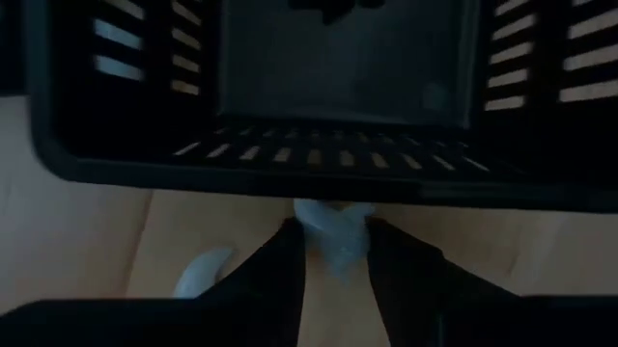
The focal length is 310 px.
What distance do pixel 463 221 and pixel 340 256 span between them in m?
0.040

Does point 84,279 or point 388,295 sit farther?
point 84,279

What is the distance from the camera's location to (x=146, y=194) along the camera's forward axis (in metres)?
0.104

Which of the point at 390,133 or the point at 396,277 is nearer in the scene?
the point at 396,277

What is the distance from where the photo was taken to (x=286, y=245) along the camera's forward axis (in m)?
0.078

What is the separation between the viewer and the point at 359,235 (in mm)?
98

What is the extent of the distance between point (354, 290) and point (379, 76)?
0.225ft

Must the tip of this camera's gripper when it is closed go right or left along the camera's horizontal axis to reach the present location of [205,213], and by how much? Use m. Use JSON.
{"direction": "left", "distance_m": 0.045}

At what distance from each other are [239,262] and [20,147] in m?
0.084

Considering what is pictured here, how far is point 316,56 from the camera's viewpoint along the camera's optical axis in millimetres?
100

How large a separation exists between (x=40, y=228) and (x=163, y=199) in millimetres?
47

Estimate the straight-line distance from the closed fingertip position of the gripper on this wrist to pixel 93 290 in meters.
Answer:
0.090

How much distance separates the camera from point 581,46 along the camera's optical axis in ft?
0.240

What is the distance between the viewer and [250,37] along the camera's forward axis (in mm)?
102

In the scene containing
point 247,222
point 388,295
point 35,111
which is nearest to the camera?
point 35,111

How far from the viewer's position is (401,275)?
0.074 m

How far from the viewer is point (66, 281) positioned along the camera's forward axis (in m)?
0.110

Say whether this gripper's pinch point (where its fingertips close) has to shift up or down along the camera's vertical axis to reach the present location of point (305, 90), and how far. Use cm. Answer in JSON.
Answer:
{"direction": "up", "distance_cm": 4.7}

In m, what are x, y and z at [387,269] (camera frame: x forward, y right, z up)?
(0.083, 0.020, -0.025)

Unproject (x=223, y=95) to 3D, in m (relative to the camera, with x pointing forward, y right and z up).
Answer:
(0.106, -0.030, 0.027)

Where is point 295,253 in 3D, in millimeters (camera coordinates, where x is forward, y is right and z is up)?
(78, -4, -19)

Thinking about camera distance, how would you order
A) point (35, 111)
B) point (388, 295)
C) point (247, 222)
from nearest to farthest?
point (35, 111)
point (388, 295)
point (247, 222)

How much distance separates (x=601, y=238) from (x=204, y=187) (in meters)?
0.115

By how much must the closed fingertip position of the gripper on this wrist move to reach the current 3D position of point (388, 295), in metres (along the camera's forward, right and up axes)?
(-0.027, 0.011, -0.013)

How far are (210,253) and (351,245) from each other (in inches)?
1.87

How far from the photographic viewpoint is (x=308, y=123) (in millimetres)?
102

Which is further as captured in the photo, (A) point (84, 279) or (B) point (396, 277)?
(A) point (84, 279)
